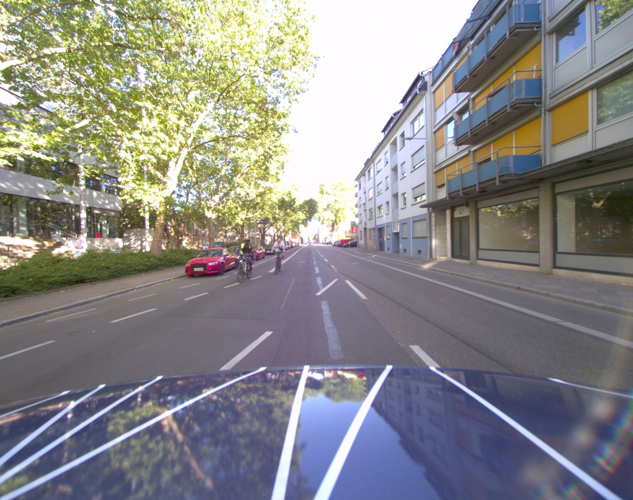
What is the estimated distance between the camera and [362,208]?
134 feet

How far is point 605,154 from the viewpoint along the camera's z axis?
6.65 meters

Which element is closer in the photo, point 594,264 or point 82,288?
point 594,264

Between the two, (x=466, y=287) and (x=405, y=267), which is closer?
(x=466, y=287)

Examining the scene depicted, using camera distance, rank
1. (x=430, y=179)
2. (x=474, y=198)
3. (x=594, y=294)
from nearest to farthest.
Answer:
(x=594, y=294), (x=474, y=198), (x=430, y=179)

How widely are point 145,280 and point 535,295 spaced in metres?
15.0

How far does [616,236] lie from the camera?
13.3 metres

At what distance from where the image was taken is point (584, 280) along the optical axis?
822 cm

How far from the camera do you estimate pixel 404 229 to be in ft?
76.1

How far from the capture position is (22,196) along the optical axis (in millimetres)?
17366

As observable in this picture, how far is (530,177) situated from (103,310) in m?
14.3

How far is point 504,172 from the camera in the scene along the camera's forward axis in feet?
30.4

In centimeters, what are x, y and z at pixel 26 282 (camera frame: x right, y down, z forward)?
(-955, 108, 770)

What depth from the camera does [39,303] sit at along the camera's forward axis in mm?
7068

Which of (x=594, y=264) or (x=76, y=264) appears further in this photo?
(x=76, y=264)

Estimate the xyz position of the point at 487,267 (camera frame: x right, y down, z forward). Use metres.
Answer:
(8.48, 0.87, 12.51)

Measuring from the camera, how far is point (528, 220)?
13.1 m

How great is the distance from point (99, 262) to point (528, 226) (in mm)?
21301

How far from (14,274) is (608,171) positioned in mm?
19106

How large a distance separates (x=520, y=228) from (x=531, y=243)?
0.95 metres

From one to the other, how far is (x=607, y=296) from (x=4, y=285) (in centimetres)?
1676

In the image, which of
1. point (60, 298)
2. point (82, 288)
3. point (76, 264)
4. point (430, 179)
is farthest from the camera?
point (430, 179)

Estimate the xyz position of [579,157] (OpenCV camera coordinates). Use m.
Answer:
(8.51, -3.01, 8.21)
